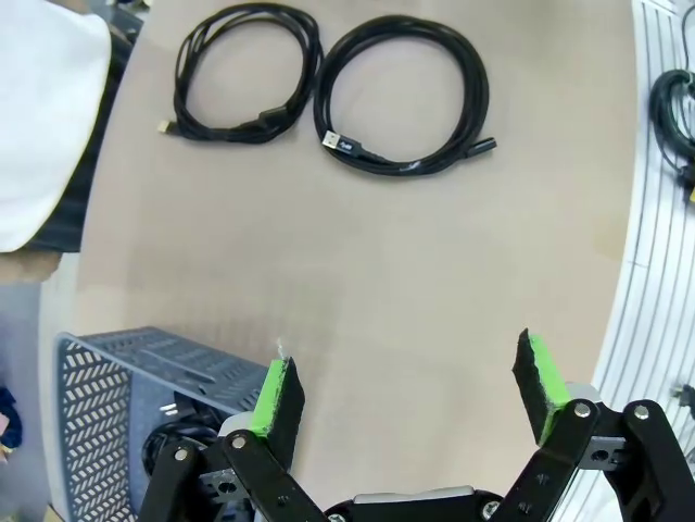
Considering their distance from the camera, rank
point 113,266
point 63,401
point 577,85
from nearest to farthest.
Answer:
point 63,401, point 577,85, point 113,266

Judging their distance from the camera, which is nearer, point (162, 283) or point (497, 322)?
point (497, 322)

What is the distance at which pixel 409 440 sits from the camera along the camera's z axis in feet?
1.182

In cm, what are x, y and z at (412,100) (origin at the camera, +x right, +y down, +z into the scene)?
(6.1, -15.9, 35.2)

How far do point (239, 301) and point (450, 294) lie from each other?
20.4cm

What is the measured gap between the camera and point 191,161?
385mm

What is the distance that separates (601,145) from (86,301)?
607 millimetres

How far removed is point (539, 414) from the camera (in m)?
0.104

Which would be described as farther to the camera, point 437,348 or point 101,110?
point 101,110

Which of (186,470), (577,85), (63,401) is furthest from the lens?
(577,85)

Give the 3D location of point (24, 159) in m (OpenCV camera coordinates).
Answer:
(-0.370, -0.123, 0.327)

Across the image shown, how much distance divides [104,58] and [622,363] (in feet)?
2.663

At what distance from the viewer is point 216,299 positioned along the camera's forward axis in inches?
15.11

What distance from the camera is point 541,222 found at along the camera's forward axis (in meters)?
0.339

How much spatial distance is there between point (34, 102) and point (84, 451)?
390mm

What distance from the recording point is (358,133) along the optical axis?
360mm

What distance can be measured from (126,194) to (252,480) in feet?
1.363

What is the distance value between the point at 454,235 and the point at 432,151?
0.081 m

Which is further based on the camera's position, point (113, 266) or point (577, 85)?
point (113, 266)

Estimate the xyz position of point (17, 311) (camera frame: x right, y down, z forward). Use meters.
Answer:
(-1.738, 0.234, 1.535)

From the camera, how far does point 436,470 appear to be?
0.357 m

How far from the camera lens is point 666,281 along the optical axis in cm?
44.4

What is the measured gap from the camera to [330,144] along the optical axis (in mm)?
344
